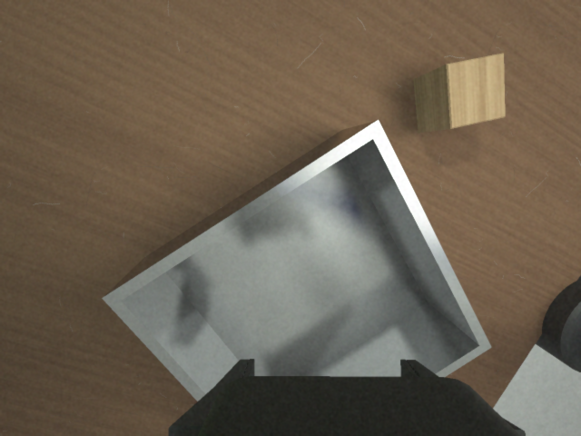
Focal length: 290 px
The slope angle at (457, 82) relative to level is 0 degrees.
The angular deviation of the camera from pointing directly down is 15 degrees.
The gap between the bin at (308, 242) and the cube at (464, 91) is 0.048 m.
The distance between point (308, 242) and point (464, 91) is 0.139 m.
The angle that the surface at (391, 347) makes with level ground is 90 degrees.
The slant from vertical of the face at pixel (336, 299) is 90 degrees.
